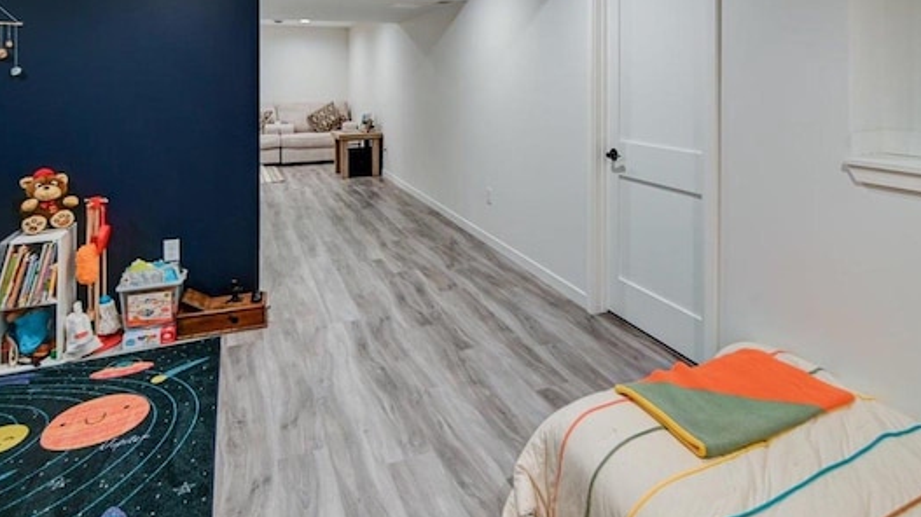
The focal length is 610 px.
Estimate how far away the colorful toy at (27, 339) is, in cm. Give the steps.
Edge pixels: (33, 308), (33, 364)
Real span ≈ 29.1 cm
Apparent span = 364 - 308 = 56 px
Depth = focal length * real span / apparent span = 610 * 29.1 / 56 = 317.0 cm
